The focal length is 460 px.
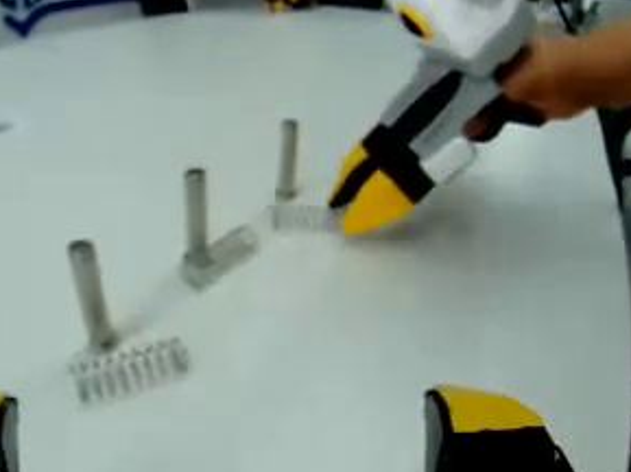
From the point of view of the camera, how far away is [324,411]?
0.193 metres

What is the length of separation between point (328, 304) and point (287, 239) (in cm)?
6.6

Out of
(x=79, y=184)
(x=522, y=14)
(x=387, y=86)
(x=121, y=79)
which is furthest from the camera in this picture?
(x=387, y=86)

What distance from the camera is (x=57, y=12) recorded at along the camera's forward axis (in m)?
1.908

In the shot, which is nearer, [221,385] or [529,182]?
[221,385]

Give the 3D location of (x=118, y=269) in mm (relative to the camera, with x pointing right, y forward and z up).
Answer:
(-113, 252, -22)

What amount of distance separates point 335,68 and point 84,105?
0.409 metres

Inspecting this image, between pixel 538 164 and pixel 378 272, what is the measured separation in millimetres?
288

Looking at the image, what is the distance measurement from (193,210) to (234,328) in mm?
69

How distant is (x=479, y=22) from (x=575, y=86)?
85mm

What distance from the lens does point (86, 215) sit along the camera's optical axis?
0.295 meters

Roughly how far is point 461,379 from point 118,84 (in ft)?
1.851

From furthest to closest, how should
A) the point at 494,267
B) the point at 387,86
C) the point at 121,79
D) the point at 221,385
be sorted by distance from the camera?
the point at 387,86 > the point at 121,79 > the point at 494,267 > the point at 221,385

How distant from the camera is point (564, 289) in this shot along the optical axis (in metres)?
0.281

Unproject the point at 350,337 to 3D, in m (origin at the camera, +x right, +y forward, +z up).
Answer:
(0.019, 0.233, -0.052)

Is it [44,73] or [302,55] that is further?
[302,55]

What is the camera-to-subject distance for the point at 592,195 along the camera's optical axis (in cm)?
41.0

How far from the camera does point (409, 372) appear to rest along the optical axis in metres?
0.217

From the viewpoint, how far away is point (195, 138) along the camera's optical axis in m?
0.425

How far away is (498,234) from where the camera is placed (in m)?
0.332

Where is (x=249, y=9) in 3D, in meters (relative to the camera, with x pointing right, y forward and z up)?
(-0.201, 1.434, 0.767)

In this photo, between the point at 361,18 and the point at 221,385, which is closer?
the point at 221,385

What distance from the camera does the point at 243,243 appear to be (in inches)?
11.17
